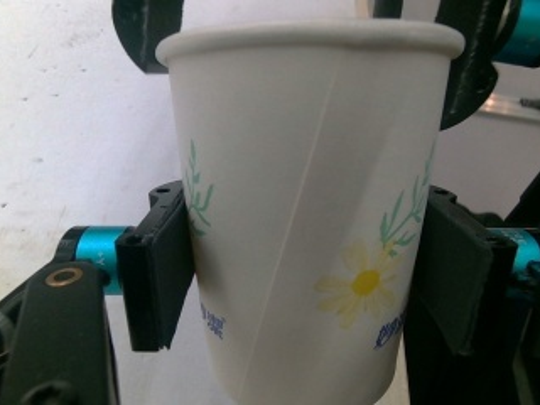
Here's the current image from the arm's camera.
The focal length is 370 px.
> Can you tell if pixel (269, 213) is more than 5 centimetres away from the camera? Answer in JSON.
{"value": true}
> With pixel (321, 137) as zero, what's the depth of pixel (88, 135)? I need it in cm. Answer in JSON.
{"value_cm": 16.6}
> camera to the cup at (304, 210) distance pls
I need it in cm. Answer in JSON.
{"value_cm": 5.9}
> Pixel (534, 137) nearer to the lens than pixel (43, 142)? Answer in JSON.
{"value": false}
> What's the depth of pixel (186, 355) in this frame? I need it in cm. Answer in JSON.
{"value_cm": 15.9}
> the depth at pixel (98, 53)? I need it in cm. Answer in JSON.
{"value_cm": 26.2}
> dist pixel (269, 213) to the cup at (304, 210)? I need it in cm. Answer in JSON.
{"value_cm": 0.6}
